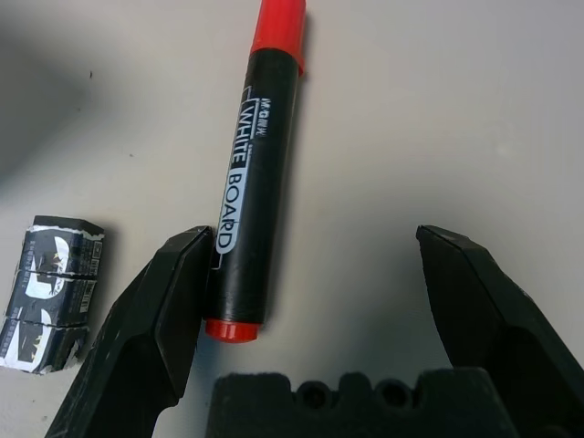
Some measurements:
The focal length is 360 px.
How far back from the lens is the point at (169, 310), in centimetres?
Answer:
approx. 8.0 centimetres
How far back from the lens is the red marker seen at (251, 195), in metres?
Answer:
approx. 0.105 metres
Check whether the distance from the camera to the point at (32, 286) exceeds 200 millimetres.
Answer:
no
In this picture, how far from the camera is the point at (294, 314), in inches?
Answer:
approx. 4.4 inches
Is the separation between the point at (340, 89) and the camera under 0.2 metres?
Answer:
yes
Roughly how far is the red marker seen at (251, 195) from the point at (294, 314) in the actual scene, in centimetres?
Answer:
approx. 3.9 centimetres
